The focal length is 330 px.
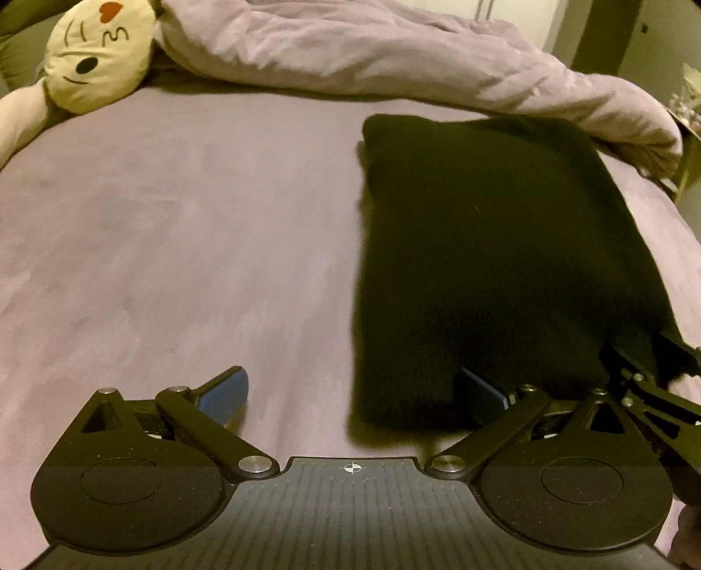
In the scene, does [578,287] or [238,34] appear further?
[238,34]

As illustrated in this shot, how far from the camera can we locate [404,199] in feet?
0.655

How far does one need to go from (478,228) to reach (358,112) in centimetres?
33.5

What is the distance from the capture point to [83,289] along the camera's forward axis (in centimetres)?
19.4

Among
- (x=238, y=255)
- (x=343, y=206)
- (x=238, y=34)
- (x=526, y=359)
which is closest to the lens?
(x=526, y=359)

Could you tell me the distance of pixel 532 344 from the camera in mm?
142

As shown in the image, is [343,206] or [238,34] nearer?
[343,206]

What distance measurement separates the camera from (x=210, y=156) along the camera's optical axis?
318 mm

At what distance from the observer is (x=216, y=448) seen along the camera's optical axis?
0.214 ft

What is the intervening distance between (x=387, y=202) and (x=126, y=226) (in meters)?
0.226

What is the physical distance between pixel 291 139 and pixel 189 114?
194 millimetres

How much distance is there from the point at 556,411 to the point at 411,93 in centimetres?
51.2

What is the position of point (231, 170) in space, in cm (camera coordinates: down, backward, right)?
(-12.1, -30.2, -12.1)

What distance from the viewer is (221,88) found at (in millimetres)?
460

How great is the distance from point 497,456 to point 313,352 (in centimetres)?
13.9

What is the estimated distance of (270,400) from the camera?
0.167m

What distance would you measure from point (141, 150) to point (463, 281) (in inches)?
15.66

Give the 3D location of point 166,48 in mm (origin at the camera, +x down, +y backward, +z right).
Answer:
(-453, -416, -348)

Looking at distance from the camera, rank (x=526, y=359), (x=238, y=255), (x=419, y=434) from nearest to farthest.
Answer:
(x=526, y=359), (x=419, y=434), (x=238, y=255)

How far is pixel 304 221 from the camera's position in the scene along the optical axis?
0.859 feet

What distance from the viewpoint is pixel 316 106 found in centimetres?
42.5

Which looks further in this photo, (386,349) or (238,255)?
(238,255)

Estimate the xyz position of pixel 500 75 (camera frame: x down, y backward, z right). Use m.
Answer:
(-0.363, -0.427, 0.252)
